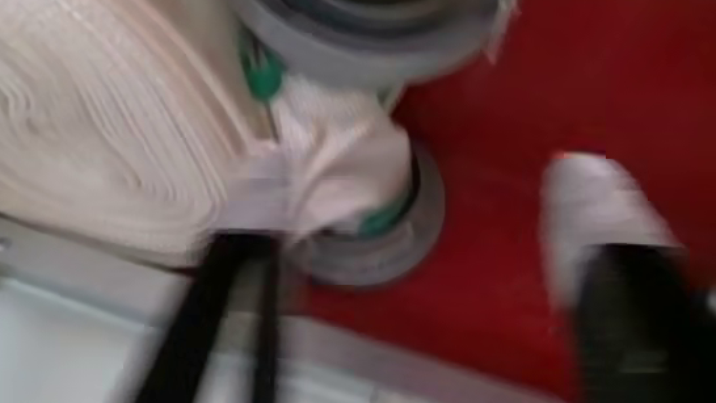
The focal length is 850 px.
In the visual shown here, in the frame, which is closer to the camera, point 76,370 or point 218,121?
point 218,121

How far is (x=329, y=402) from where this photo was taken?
438mm

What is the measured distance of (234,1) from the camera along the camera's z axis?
286mm

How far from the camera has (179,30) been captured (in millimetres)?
286

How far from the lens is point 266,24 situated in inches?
11.05

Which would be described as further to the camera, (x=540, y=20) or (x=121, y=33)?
(x=540, y=20)

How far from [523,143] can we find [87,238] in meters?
0.25

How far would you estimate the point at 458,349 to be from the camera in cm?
49.6

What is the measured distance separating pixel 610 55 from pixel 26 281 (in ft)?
1.07

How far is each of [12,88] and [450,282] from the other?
275 mm

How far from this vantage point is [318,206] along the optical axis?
1.464 ft

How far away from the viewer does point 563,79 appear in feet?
1.39

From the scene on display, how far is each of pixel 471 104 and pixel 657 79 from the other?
0.340 ft

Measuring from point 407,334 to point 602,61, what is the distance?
194 mm

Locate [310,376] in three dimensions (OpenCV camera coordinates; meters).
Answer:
(-0.024, 0.089, 0.433)

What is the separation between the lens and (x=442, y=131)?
50.2 centimetres

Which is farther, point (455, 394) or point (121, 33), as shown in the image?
point (455, 394)

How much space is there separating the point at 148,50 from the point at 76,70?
4.1cm

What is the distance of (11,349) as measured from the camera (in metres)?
0.45

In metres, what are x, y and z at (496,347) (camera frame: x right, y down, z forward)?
(0.081, 0.086, 0.498)

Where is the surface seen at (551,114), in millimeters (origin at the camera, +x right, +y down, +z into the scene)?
(103, -46, 452)
